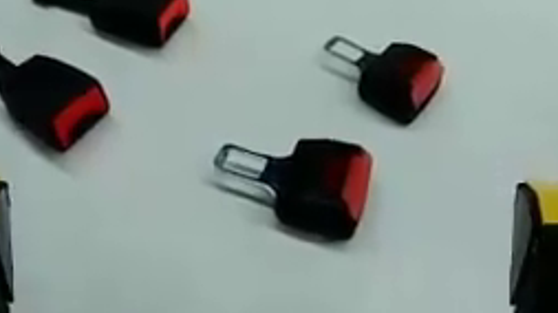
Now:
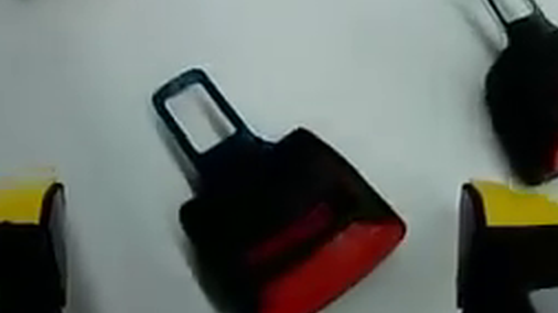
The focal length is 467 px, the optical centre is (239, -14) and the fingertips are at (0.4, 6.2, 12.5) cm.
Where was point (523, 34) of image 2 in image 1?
[367, 63]
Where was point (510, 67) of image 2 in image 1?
[368, 78]
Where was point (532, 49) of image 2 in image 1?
[376, 66]
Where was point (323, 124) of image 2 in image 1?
[304, 135]
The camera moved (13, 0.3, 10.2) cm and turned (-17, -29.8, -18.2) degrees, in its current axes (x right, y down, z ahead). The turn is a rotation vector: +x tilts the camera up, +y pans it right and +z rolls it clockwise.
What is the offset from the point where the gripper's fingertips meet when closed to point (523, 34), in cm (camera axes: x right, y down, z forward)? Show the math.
In image 1: (367, 63)
Lens distortion: too large to triangulate
Depth by eye: about 14.6 cm
Right of the camera: about 10.3 cm
Down from the camera: about 1.7 cm
Offset = (right, down, depth) - fingertips = (10.3, 1.7, 14.6) - (0.4, 6.2, 12.5) = (9.9, -4.5, 2.1) cm
Would closing now pinch that exact spot? no
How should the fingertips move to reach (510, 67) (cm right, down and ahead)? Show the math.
In image 1: (368, 78)
Lens distortion: too large to triangulate
Depth by eye: about 13.8 cm
Right of the camera: about 9.2 cm
Down from the camera: about 2.8 cm
Offset = (right, down, depth) - fingertips = (9.2, 2.8, 13.8) - (0.4, 6.2, 12.5) = (8.8, -3.4, 1.3) cm
Would closing now pinch that exact spot? no
